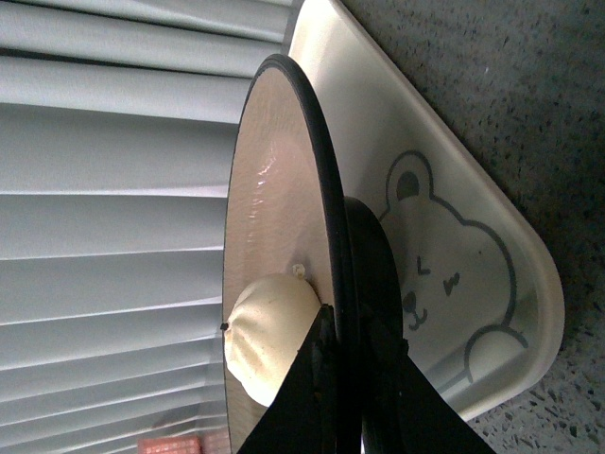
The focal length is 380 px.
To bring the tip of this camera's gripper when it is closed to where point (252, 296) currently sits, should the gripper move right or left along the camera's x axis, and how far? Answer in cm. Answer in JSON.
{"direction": "left", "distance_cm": 3.0}

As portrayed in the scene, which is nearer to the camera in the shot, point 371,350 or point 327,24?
point 371,350

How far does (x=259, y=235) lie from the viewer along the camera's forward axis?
0.831 feet

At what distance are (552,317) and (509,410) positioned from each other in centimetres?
4.2

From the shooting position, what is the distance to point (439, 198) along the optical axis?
15.0 centimetres

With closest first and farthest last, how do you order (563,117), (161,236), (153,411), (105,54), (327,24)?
1. (563,117)
2. (327,24)
3. (105,54)
4. (161,236)
5. (153,411)

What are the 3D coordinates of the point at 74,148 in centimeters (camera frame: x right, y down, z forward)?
(-23.7, -8.6, 38.7)

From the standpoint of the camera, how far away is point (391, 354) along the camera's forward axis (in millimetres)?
77

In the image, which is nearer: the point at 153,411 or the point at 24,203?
the point at 24,203

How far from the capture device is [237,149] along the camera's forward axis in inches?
9.52

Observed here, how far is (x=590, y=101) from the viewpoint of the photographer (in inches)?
3.95

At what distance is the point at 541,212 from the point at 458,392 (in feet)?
0.23

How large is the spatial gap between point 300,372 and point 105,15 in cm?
34.8

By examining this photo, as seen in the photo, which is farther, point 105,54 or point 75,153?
point 75,153

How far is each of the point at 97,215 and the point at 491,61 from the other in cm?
47.2

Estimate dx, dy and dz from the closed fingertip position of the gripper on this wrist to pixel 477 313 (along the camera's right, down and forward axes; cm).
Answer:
(5.4, 0.6, 3.1)

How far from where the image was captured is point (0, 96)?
322mm

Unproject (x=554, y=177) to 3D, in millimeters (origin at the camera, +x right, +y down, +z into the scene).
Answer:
(74, -16, 110)

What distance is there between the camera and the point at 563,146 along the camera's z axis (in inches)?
4.22

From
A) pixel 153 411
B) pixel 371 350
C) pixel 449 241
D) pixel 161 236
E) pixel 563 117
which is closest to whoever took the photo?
pixel 371 350

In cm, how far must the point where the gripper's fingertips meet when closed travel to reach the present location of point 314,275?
8.4

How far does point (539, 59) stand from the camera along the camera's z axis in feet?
0.37

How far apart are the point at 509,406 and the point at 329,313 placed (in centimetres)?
8.1

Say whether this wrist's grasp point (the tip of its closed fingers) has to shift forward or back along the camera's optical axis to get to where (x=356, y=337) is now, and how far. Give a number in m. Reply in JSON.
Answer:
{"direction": "back", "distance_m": 0.019}

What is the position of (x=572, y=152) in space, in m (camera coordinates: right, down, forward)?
(0.076, -0.022, 0.105)

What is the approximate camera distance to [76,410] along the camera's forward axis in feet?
2.88

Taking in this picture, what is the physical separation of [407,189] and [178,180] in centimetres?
32.9
